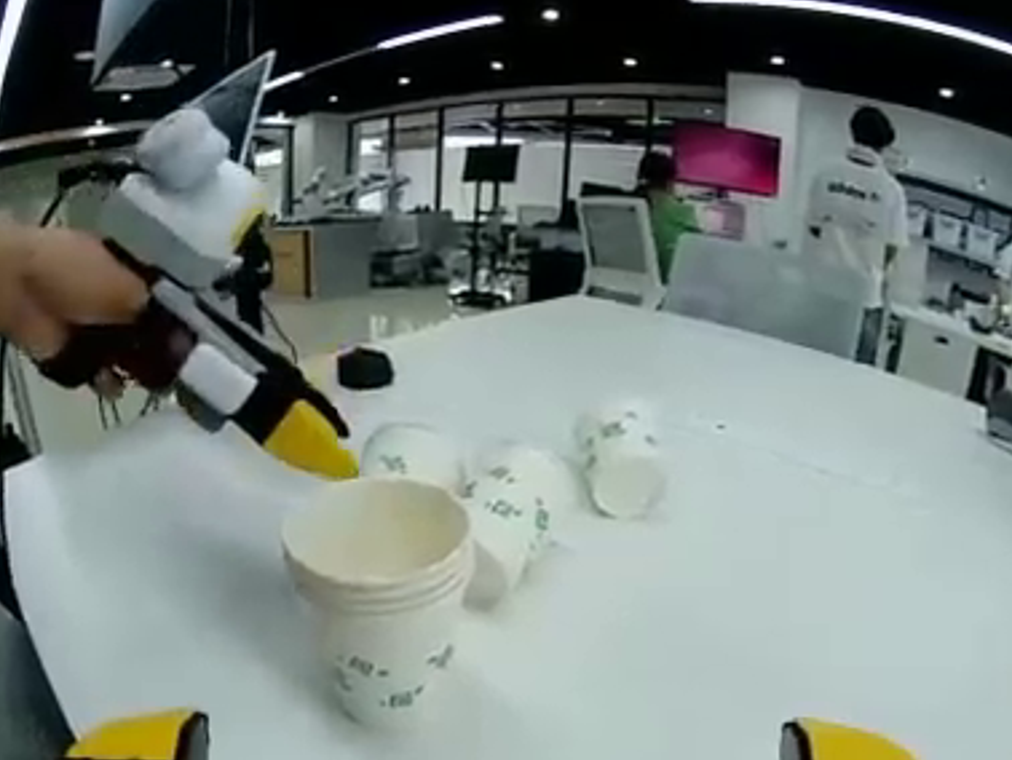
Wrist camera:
Q: Could you tell me whether the paper cup at (622, 445) would fit into a gap 0.04 meters wide? Format: JSON
A: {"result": false}
Q: what length is the paper cup at (622, 445)
Use meters. Format: JSON
A: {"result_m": 0.085}
Q: At what distance from the camera does the paper cup at (622, 445) appear in meters? Format: JSON
A: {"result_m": 0.392}
